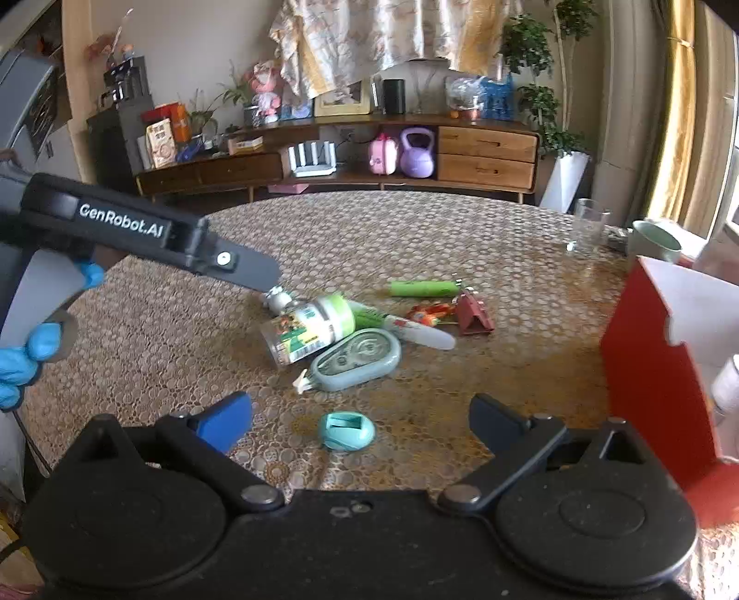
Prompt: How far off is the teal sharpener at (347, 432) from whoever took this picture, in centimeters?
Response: The depth is 22.5 cm.

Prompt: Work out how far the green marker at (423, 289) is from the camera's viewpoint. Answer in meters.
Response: Depth: 0.360 m.

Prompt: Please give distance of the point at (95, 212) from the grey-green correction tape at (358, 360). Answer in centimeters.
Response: approx 22.9 cm

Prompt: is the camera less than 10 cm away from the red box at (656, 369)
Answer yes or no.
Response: no

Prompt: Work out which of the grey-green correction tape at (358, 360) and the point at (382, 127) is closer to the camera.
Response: The nearer one is the grey-green correction tape at (358, 360).

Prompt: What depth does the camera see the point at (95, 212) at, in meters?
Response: It's 0.088 m away.

